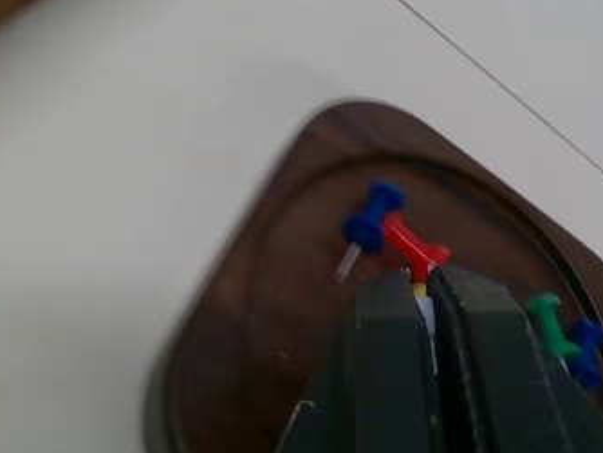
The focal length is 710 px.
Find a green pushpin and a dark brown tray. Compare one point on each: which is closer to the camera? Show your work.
Green pushpin: at (542, 307), depth ≈ 16.2 cm
Dark brown tray: at (253, 340), depth ≈ 12.3 cm
Comparison: 12.3 < 16.2
Closer to the camera: dark brown tray
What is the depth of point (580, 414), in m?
0.07
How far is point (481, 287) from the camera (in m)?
0.08
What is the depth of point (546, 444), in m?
0.06
